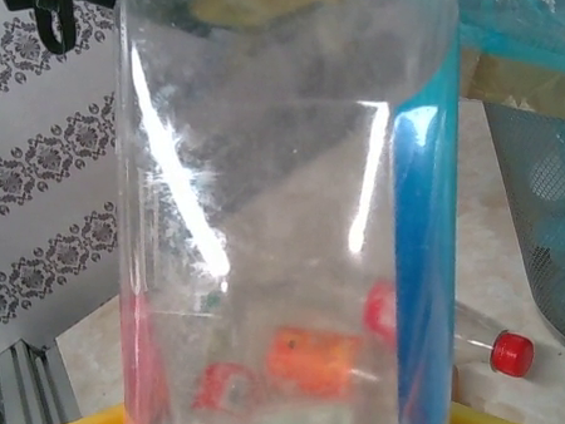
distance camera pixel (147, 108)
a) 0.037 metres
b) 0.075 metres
b
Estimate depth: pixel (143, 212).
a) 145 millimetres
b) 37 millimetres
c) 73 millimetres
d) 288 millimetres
c
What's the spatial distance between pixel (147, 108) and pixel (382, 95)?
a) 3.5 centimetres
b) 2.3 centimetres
a
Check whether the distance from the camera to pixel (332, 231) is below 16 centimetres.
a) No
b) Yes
b
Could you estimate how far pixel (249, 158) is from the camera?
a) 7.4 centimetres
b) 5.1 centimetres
a
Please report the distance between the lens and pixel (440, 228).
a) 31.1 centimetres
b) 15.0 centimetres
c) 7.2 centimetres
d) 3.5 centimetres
c
